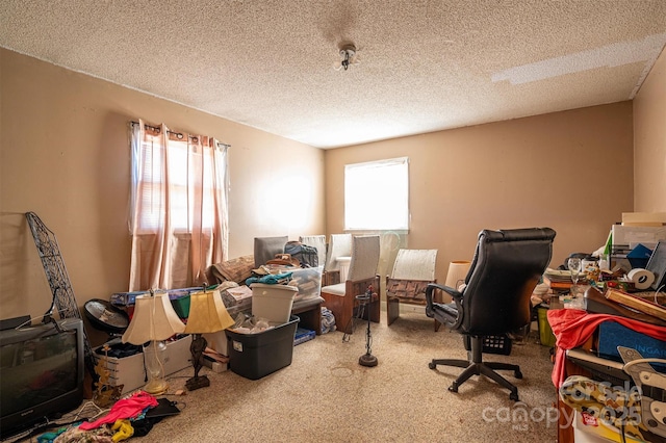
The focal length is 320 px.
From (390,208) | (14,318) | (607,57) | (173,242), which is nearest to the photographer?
(14,318)

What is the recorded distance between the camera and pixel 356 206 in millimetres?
5098

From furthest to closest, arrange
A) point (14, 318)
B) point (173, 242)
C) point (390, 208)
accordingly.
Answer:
point (390, 208), point (173, 242), point (14, 318)

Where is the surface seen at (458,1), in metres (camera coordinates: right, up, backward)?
(0.72, 1.26, -1.81)

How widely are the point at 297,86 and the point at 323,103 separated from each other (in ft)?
1.52

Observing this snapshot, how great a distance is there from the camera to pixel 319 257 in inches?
176

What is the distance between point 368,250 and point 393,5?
2.32 m

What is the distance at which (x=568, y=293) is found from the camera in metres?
2.39

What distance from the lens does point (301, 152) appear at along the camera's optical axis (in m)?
4.96

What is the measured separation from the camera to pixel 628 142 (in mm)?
3285

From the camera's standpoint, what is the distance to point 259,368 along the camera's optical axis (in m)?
2.45

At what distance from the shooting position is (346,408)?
6.72 ft

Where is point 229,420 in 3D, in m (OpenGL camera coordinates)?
(-0.63, -1.22, -1.93)

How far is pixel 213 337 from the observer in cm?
287

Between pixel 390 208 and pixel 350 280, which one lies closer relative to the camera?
pixel 350 280

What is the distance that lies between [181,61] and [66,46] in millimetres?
747

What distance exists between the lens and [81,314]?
260 cm

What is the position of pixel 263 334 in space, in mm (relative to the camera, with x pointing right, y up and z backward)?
(-538, -878, -2463)

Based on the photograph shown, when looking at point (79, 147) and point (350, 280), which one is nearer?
point (79, 147)

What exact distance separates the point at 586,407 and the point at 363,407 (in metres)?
1.48

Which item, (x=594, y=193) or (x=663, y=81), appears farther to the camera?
(x=594, y=193)

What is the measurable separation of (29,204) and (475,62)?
11.8ft

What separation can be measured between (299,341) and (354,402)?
46.0 inches
